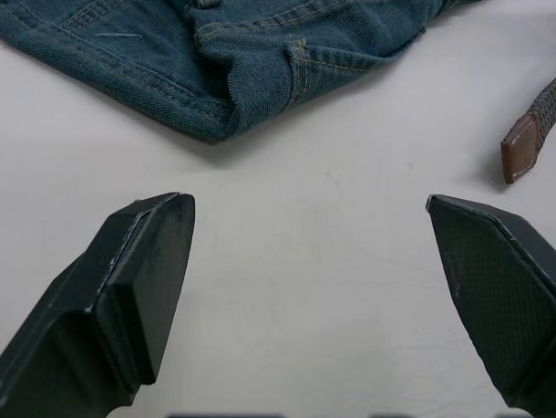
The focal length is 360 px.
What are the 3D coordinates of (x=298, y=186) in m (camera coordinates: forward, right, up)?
(0.160, 0.009, 0.010)

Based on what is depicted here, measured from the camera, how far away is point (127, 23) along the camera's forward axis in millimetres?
207

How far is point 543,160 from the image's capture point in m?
0.19

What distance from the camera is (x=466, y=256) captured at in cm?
8.1

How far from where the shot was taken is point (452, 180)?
17.2 cm

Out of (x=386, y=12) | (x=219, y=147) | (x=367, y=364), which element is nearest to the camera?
(x=367, y=364)

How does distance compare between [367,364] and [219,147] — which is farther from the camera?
[219,147]

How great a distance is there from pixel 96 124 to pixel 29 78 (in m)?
0.05

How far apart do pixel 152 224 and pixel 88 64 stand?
0.15m

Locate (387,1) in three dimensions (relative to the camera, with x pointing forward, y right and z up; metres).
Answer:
(0.239, 0.075, 0.141)

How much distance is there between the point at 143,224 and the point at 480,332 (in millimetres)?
73

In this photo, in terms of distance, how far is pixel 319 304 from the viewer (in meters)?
0.13

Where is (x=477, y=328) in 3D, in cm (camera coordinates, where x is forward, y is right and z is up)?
(7.6, 4.3, -2.6)

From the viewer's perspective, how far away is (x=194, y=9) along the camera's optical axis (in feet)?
0.65

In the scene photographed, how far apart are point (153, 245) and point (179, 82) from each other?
13.3 centimetres

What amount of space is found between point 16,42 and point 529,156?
0.28 metres

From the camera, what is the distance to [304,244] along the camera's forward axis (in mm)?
145

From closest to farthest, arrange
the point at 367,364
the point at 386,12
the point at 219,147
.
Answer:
the point at 367,364
the point at 219,147
the point at 386,12

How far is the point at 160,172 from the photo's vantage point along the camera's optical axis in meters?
0.15

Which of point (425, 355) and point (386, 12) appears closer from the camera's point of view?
point (425, 355)

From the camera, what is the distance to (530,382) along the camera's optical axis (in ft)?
0.20

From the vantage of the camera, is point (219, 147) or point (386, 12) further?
point (386, 12)
